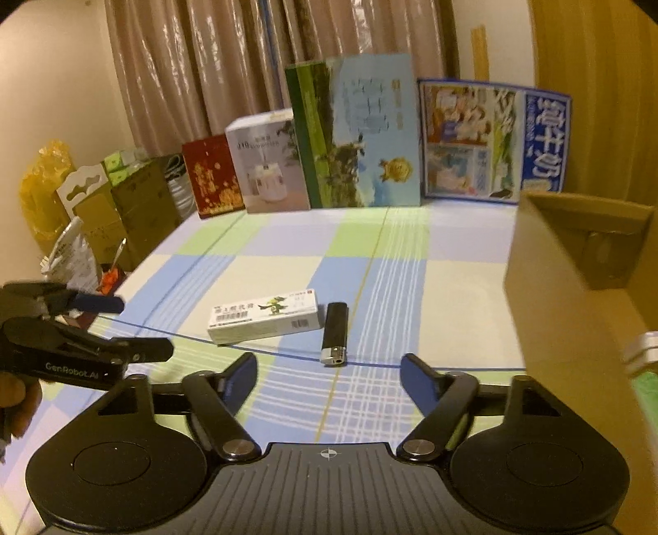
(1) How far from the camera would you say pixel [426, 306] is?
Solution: 0.337 m from the camera.
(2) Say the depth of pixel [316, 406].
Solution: 0.263 m or so.
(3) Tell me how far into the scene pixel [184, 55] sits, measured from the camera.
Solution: Roughly 1.120 m.
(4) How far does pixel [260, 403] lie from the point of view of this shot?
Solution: Its depth is about 0.272 m.
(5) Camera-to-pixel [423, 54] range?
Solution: It's roughly 1.010 m from the lens.
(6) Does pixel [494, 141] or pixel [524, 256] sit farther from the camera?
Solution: The farther one is pixel [494, 141].
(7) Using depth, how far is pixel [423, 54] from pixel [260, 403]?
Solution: They're about 1.411 m apart.
